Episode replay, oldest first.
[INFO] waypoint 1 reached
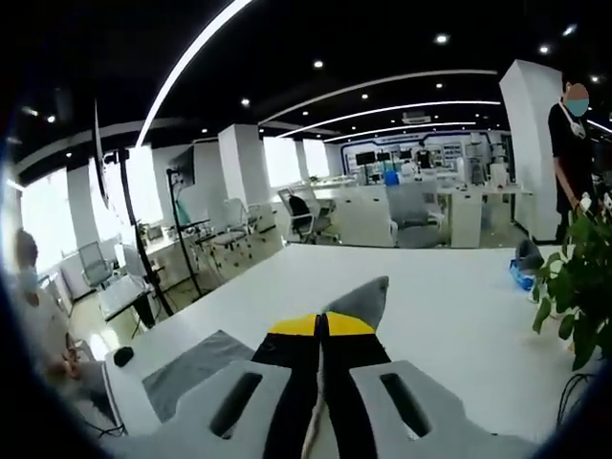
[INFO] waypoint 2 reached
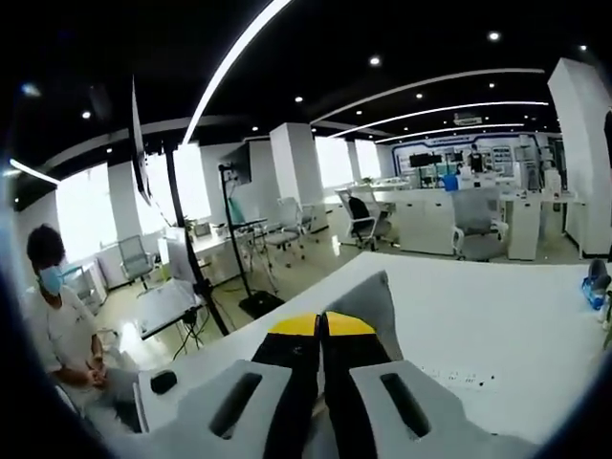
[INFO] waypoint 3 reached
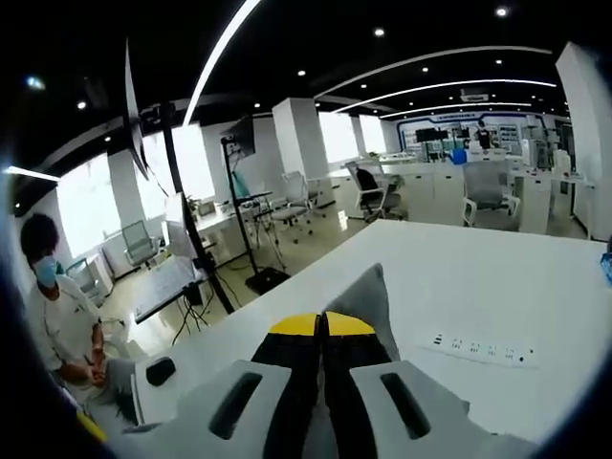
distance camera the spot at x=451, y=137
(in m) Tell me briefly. 4.13 m from the camera.
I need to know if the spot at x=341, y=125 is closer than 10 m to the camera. Yes.
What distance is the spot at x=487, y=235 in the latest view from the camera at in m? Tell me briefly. Around 0.58 m.
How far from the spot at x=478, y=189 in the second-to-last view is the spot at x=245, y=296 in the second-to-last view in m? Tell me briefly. ~2.92 m
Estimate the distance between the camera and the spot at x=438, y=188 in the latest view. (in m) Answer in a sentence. The spot at x=438, y=188 in the latest view sits about 2.11 m away.
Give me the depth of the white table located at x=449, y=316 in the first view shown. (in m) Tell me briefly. Somewhere near 0.41 m.
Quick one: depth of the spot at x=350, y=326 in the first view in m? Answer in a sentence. The spot at x=350, y=326 in the first view sits about 0.09 m away.
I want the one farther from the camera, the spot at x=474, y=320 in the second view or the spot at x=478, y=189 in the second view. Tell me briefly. Probably the spot at x=478, y=189 in the second view.
